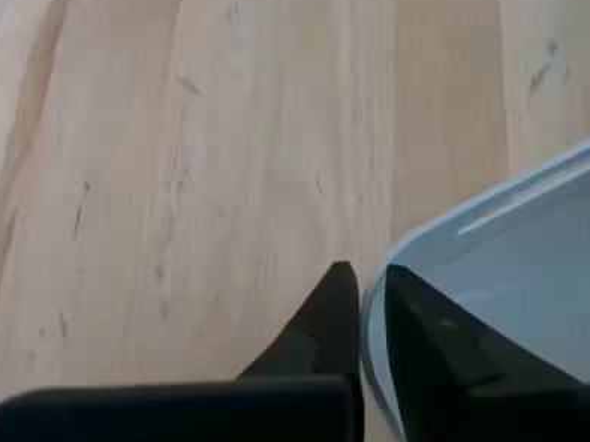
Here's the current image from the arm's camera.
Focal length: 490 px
Q1. Say the depth of the bin located at (566, 289). Answer in centimeters.
A1. 17.3cm

Q2. In which lateral direction, left or right, does the bin located at (566, 289) sit relative to the gripper?
A2. right

Q3. tell me up or down in the wrist image to point at the bin located at (566, 289)
A3. down

